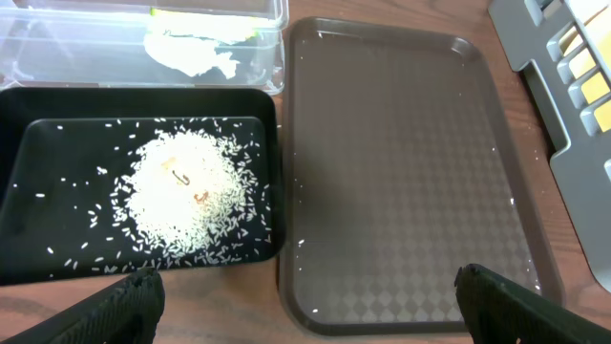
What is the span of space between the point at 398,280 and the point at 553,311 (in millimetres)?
269

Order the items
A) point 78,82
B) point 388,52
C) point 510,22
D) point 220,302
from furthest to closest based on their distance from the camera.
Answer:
point 510,22
point 388,52
point 78,82
point 220,302

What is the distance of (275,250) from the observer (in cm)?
30.5

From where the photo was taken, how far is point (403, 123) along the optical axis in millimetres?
401

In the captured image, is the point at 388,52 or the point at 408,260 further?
the point at 388,52

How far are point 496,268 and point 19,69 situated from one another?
1.892 feet

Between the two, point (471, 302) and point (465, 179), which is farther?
point (465, 179)

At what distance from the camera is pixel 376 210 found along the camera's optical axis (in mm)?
344

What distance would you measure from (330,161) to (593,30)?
36.7 cm

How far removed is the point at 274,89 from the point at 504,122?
0.32 m

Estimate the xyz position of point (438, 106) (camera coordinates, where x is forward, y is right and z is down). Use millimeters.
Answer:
(423, 178, -90)

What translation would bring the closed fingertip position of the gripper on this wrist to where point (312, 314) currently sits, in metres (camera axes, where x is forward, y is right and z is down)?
(0.194, 0.005, 0.099)

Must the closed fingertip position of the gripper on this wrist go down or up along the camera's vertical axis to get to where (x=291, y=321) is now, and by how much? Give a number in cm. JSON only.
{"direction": "down", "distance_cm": 10.5}

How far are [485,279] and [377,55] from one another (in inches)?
16.44

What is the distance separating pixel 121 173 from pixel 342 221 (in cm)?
23.4

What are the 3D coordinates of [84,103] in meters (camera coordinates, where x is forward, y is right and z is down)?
(0.323, -0.236, -0.073)

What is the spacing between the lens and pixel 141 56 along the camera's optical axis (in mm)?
365

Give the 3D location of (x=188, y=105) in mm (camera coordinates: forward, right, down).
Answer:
(345, -134, -75)

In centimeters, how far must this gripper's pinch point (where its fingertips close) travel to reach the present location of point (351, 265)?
23.2

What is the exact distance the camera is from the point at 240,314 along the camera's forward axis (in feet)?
0.93

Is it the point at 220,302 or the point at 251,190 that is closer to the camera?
the point at 220,302

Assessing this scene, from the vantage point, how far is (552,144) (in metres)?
0.43

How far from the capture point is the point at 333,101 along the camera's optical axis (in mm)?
398

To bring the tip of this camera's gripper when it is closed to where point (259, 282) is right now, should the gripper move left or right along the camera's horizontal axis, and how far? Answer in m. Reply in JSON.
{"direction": "left", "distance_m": 0.046}

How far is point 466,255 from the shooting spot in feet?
1.11

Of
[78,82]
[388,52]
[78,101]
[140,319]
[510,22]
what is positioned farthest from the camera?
[510,22]

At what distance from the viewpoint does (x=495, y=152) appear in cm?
40.5
